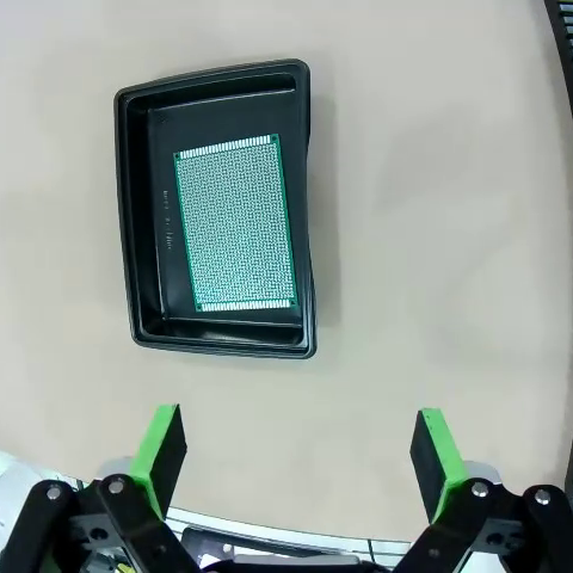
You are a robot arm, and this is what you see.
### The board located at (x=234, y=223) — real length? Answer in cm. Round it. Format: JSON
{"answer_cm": 12}

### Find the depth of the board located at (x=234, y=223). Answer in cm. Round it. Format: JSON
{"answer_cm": 30}

